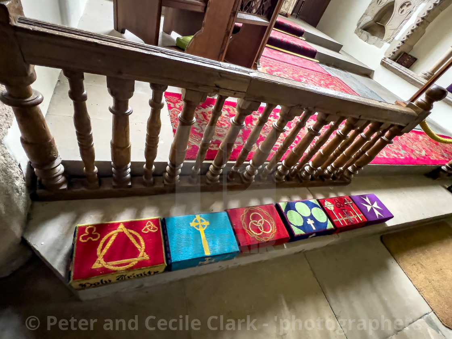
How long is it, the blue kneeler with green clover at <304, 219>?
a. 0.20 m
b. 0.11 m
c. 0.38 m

c. 0.38 m

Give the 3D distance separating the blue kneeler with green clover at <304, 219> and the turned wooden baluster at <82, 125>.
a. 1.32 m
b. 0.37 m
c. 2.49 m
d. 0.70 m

a. 1.32 m

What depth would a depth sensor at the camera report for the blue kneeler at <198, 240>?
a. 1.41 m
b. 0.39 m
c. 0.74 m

a. 1.41 m

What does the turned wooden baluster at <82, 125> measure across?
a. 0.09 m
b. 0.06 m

b. 0.06 m

